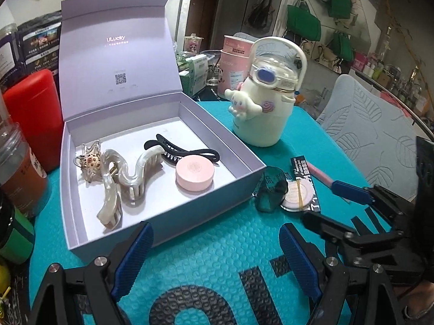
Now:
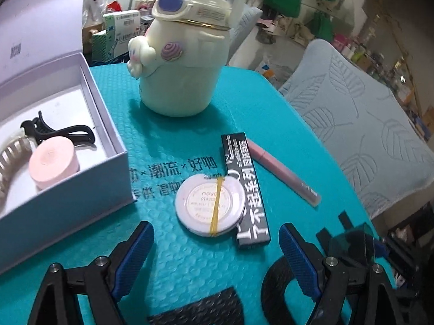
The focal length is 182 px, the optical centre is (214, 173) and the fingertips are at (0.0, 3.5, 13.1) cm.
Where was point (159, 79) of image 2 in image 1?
[255, 122]
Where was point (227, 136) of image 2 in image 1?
[294, 158]
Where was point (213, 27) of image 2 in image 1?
[288, 91]
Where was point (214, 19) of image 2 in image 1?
[289, 87]
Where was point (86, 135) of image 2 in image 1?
[213, 156]
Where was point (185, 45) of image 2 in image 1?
[275, 104]
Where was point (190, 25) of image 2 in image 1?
[277, 90]
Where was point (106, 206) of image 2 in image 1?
[236, 201]
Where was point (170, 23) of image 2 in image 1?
[266, 89]
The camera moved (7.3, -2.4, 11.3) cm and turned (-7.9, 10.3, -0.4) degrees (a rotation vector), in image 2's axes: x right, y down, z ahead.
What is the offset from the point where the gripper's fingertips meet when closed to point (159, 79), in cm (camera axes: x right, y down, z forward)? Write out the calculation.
Match in image 1: (255, 122)
Lens distortion: too large to triangulate
Depth by eye: about 16.0 cm
Right of the camera: about -5.6 cm
Down from the camera: about -9.6 cm
From the fingertips = (right, down, depth) - fingertips = (-5.6, -9.6, 16.0) - (0.0, 3.5, 13.1) = (-5.6, -13.1, 2.9) cm
Between the fingers? no
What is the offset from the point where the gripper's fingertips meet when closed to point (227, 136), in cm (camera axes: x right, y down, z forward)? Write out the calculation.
Match in image 1: (294, 158)
Lens distortion: too large to triangulate
Depth by eye: about 19.0 cm
Right of the camera = (x - centre x) * depth / focal length = (227 - 214) * 19.0 / 182 = 1.4 cm
Down from the camera = (y - centre y) * depth / focal length = (136 - 173) * 19.0 / 182 = -3.9 cm
From the fingertips = (right, down, depth) - fingertips = (1.4, -3.9, 19.0) - (0.0, 3.5, 13.1) = (1.4, -7.4, 5.9) cm
Between the fingers? no
